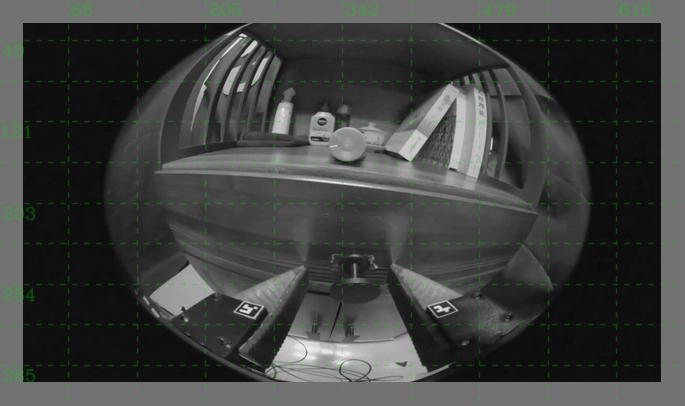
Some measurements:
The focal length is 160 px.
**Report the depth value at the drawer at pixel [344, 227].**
It's about 11.4 cm away.

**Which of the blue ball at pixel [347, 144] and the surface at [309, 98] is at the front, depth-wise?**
the blue ball at pixel [347, 144]

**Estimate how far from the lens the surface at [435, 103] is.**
Maybe 21.1 cm.

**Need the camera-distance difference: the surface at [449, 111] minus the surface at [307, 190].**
About 14.2 cm further away.

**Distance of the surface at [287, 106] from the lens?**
I'd say 34.0 cm.

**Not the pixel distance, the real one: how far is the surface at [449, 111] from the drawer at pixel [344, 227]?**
Estimated: 36.6 cm.

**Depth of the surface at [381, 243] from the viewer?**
Somewhere near 12.0 cm.

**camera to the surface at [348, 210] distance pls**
Roughly 10.7 cm.

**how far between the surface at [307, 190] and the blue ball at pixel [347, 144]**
Just about 5.4 cm.

